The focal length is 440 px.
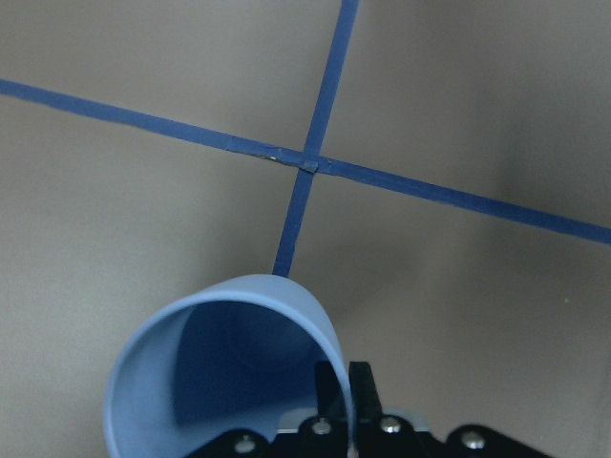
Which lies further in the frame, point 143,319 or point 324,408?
point 143,319

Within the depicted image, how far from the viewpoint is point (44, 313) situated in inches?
9.70

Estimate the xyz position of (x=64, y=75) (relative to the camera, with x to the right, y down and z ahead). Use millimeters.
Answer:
(-136, -85, 244)

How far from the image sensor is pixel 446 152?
25.0 centimetres

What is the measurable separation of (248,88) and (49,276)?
0.502 ft

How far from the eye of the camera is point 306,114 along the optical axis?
248 millimetres

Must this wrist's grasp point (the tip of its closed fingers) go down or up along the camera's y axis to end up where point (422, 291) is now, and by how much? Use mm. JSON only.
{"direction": "up", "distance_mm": 22}

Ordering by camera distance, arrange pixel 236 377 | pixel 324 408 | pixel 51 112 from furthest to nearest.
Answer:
1. pixel 51 112
2. pixel 236 377
3. pixel 324 408

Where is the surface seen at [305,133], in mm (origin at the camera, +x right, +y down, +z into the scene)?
(-3, -53, 248)

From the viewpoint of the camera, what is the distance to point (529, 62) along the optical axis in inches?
9.87

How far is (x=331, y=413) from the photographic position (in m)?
0.122

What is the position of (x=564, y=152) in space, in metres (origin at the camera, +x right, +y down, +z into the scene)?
(0.146, -0.044, 0.252)

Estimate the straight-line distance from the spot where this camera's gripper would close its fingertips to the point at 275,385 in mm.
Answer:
65

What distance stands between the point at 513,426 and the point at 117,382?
22.5 centimetres

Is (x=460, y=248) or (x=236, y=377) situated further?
(x=460, y=248)

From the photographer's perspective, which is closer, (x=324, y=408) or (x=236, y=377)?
(x=324, y=408)

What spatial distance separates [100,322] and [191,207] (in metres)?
0.082

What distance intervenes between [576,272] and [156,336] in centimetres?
23.1

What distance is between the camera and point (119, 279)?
24.7 centimetres

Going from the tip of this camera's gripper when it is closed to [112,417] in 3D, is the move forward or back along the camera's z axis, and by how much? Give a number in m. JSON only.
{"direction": "back", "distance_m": 0.031}

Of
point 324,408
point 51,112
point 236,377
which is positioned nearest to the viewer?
point 324,408

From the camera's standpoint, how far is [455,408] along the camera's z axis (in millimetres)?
254

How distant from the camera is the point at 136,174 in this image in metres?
0.246

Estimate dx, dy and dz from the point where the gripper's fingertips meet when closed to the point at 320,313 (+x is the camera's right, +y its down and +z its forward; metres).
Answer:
(-0.007, -0.023, 0.023)

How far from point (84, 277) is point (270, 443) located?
0.179 metres

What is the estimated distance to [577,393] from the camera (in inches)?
10.06
